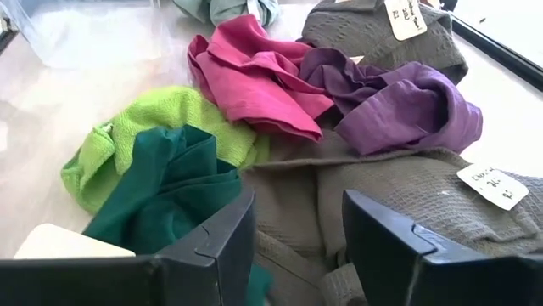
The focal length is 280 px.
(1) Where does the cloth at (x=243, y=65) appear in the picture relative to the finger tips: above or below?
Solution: above
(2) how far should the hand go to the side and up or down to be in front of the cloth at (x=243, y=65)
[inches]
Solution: left 1.6, up 1.7
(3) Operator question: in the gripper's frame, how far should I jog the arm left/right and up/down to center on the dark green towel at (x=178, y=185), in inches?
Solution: left 3.0, down 1.2
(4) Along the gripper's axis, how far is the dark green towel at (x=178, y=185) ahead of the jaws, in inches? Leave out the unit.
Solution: 2.8
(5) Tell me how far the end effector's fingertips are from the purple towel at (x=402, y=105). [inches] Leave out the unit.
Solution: 6.1
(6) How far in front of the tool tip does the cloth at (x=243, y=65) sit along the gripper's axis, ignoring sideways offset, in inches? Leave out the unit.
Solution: 7.0
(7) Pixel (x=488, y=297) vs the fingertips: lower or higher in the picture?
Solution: lower
